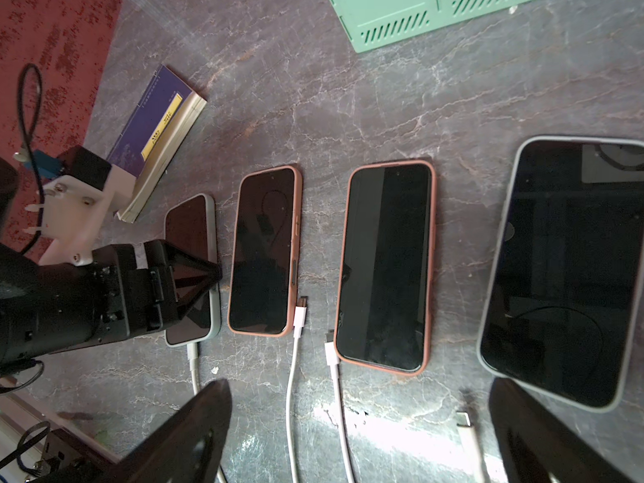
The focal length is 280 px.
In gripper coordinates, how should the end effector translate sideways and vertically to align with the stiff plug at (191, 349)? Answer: Left 0.172 m, then down 0.135 m.
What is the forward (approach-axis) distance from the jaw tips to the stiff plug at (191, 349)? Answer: 0.146 m.
